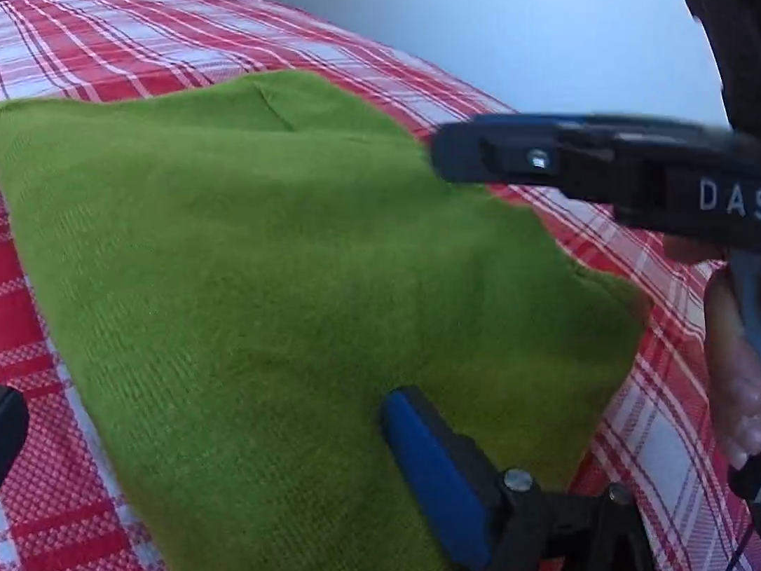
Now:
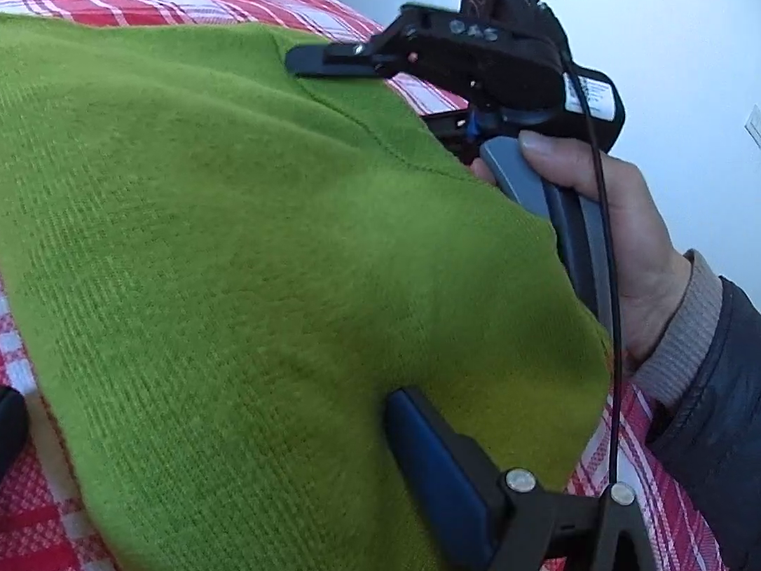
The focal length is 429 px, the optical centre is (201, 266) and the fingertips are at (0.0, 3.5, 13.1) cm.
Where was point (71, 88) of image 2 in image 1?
[92, 161]
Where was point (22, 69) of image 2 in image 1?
[47, 148]
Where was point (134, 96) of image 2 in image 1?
[149, 163]
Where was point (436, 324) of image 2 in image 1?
[432, 329]
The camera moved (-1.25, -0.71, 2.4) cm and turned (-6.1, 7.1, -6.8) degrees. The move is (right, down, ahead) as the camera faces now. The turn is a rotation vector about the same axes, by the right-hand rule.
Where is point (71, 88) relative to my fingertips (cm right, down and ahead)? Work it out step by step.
In image 1: (92, 161)
Lens distortion: too large to triangulate
Estimated depth ≈ 12.1 cm
Right of the camera ≈ -4.1 cm
Down from the camera ≈ -5.5 cm
Offset = (right, down, depth) - fingertips = (-4.1, -5.5, 12.1) - (0.0, 3.5, 13.1) = (-4.1, -9.0, -1.0) cm
Between the fingers? no
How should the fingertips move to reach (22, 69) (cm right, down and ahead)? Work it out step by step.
In image 1: (47, 148)
Lens distortion: too large to triangulate
Estimated depth ≈ 12.8 cm
Right of the camera ≈ -6.2 cm
Down from the camera ≈ -6.8 cm
Offset = (right, down, depth) - fingertips = (-6.2, -6.8, 12.8) - (0.0, 3.5, 13.1) = (-6.2, -10.3, -0.3) cm
Between the fingers? no
